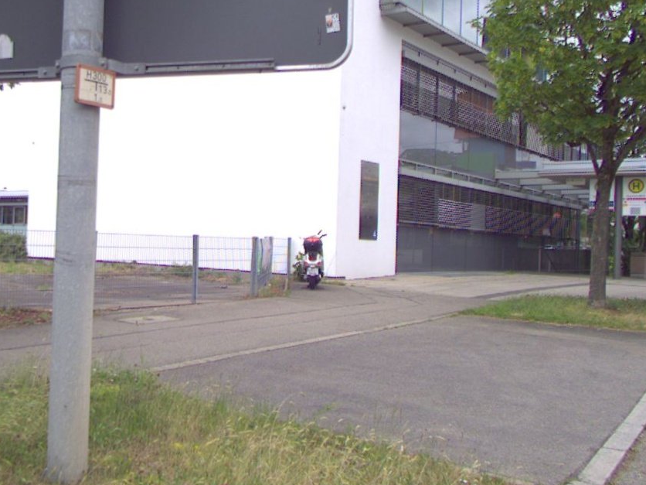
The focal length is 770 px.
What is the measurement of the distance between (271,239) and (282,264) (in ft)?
6.55

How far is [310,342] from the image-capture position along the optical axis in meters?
9.56

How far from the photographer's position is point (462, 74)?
2581 cm

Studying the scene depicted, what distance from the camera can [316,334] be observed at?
33.2 feet

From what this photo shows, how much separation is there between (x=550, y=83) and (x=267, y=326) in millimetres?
6587

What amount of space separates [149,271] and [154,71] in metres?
18.9

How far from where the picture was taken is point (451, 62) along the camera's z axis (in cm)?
2539

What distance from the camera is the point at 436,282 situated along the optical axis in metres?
19.0

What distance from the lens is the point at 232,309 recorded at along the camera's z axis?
39.4 feet

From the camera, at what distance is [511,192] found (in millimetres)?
30250

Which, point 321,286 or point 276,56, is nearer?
point 276,56

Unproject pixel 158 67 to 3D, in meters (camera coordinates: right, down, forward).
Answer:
(-0.88, -0.91, 4.06)

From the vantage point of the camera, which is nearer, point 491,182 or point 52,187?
point 52,187

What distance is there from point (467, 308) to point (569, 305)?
210cm

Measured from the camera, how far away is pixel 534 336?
11.3 meters

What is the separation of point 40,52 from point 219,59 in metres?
1.10

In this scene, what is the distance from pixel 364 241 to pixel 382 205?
137 cm

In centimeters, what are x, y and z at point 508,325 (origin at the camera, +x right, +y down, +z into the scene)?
(266, 117, 1233)

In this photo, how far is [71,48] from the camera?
152 inches

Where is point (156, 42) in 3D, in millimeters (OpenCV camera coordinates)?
(-906, -1063, 4125)

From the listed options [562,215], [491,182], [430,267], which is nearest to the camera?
[430,267]

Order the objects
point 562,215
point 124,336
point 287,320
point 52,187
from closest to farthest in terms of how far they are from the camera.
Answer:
point 124,336 → point 287,320 → point 52,187 → point 562,215

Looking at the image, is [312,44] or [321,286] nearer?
[312,44]
